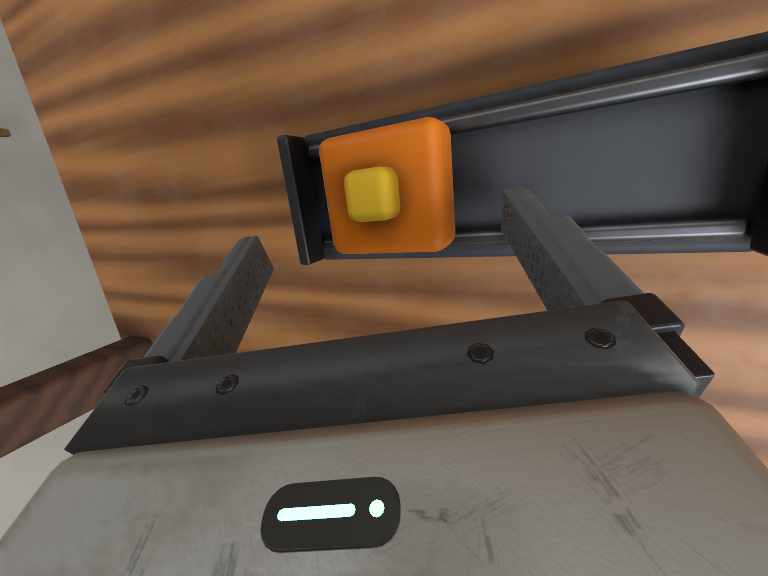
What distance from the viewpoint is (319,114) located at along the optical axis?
0.238 meters

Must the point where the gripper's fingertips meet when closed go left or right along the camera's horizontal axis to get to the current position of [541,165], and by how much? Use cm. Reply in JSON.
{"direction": "right", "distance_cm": 7.6}

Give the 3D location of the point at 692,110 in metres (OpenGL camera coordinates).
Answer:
(0.120, 0.069, -0.126)

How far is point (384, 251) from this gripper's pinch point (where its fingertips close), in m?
0.010

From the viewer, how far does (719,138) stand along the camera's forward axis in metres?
0.125

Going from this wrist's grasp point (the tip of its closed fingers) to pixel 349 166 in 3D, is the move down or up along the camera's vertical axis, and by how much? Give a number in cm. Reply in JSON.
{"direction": "up", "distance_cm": 2.9}

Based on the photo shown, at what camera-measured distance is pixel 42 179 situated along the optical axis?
1.099 m

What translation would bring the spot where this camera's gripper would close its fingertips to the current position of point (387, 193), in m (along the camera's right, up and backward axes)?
(0.004, 0.013, 0.017)

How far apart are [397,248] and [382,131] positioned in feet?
0.165

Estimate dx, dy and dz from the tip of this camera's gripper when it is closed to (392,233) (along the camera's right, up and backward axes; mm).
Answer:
(6, -1, 2)

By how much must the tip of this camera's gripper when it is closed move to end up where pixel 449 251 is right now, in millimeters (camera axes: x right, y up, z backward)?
(39, -5, -32)

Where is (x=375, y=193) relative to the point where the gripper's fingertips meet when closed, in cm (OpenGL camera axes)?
(-0.1, 1.3, 1.7)

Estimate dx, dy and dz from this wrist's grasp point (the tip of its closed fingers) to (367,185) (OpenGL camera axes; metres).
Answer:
(-0.004, 0.017, 0.017)

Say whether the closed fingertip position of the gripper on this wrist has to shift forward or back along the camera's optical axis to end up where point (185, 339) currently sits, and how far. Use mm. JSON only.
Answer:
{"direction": "back", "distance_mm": 49}

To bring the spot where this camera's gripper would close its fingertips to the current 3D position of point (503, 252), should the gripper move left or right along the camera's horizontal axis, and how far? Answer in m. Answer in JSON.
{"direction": "right", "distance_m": 0.066}

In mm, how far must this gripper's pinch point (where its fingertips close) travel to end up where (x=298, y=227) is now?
67

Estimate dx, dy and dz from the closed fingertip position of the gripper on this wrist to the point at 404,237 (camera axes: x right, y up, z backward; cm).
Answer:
(1.2, -0.3, 0.4)

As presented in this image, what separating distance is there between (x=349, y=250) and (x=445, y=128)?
70 mm

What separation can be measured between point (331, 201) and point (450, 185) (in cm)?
5.7

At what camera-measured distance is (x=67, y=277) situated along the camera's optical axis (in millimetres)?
1163
